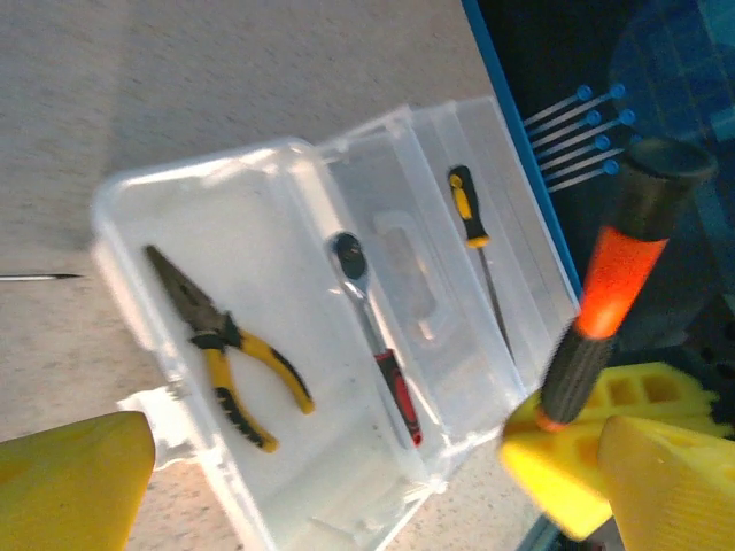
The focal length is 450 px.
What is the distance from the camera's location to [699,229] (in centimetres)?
57.2

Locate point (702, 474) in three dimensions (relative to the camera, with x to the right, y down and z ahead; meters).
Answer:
(0.050, 0.030, 0.066)

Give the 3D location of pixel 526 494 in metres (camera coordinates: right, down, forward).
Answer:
(0.176, 0.243, 0.491)

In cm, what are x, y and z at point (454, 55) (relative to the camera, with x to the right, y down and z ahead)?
(11.6, -29.2, 59.3)

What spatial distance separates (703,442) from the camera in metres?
0.077

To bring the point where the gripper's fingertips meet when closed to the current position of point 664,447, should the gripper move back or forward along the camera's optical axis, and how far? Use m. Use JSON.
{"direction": "back", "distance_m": 0.019}

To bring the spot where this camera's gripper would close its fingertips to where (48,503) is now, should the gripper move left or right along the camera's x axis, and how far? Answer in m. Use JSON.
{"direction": "left", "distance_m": 0.049}

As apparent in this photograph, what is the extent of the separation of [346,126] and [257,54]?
0.102m

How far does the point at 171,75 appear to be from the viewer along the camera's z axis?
335 millimetres

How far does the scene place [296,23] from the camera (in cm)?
42.7

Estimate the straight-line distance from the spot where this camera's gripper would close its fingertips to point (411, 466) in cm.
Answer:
21.9

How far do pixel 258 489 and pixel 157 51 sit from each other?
328 millimetres

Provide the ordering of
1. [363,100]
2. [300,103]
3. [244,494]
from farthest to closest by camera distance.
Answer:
1. [363,100]
2. [300,103]
3. [244,494]

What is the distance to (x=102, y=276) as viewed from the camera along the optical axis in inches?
10.95

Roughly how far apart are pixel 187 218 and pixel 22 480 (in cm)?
27.2

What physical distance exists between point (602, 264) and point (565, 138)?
0.636 metres

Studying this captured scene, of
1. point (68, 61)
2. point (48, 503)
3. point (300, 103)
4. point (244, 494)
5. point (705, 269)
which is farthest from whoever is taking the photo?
point (705, 269)

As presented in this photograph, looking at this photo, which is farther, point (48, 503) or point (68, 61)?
point (68, 61)

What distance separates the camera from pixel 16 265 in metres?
0.252

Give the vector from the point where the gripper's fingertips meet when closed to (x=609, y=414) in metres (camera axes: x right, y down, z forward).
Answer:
(0.078, 0.012, 0.053)

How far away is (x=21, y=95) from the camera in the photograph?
0.889ft

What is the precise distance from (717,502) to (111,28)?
0.400 m

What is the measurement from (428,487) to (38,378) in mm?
243

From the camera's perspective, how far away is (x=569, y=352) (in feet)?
0.390

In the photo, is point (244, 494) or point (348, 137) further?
point (348, 137)

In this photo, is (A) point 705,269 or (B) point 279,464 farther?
(A) point 705,269

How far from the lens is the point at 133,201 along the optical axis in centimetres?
28.7
